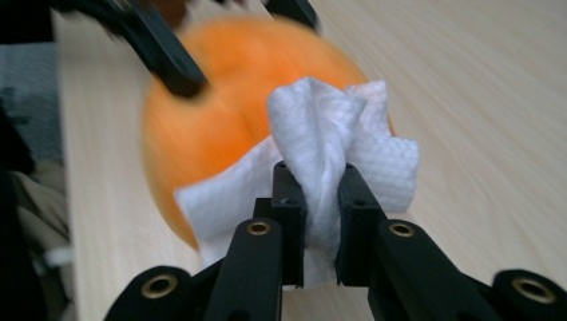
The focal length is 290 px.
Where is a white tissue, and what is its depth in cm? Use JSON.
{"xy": [328, 121], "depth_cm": 9.6}
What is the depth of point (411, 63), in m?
0.28
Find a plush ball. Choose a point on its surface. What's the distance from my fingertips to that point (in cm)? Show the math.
Where the fingertips would meet: at (306, 177), depth ≈ 11.2 cm
Plush ball: at (254, 54), depth ≈ 13.5 cm
Forward = object depth − fingertip depth = 13.5 − 11.2 = 2.3 cm
Right of the fingertips ≈ -2.2 cm
Down from the fingertips ≈ -5.6 cm
Total distance = √(forward² + right² + down²) = √(2.3² + (-2.2)² + (-5.6)²) = 6.4 cm
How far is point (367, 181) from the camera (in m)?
0.10
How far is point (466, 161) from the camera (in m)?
0.21
